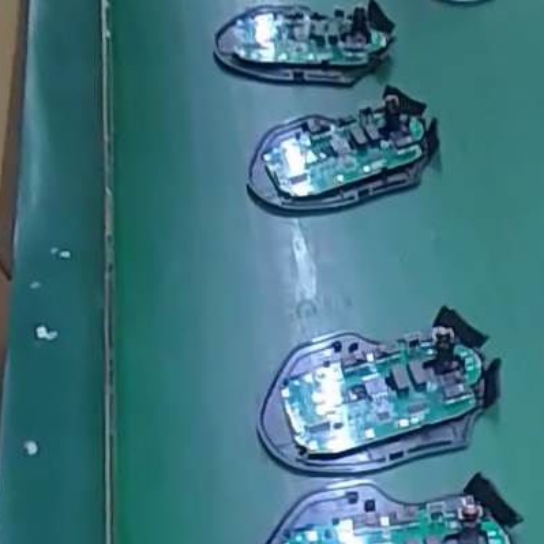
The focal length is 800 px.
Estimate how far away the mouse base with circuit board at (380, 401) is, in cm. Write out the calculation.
Opposite edges: (257, 425), (501, 366)
Actual size ≈ 12.1 cm
Size in pixels = √((501 − 257)² + (425 − 366)²) = 251 px
Depth = focal length × actual size ÷ size in pixels = 800 × 12.1 ÷ 251 = 38.6 cm
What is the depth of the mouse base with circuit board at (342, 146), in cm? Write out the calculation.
Opposite edges: (248, 190), (437, 122)
Actual size ≈ 12.0 cm
Size in pixels = √((437 − 248)² + (190 − 122)²) = 201 px
Depth = focal length × actual size ÷ size in pixels = 800 × 12.0 ÷ 201 = 47.8 cm
